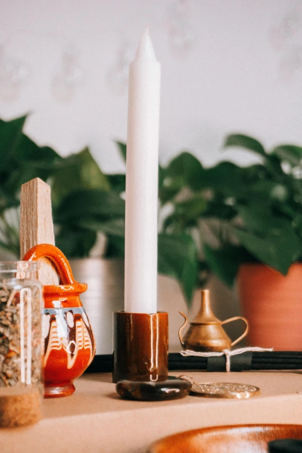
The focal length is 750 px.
camera depth of the orange ceramic jug at (63, 327): 17.9 inches
camera depth of the twine tied around bundle at (225, 353): 21.8 inches
the gold pendant charm at (222, 389) distance to camera: 18.2 inches
direct distance the orange ceramic jug at (63, 327)–the point at (272, 326): 12.0 inches
dist the white taper candle at (143, 180) to the brown ceramic candle holder at (140, 345): 4.4 inches
greater camera distance (the wooden block at (37, 225), the point at (272, 326)): the point at (272, 326)
sensor-to-brown ceramic candle holder at (140, 345) distance: 19.3 inches
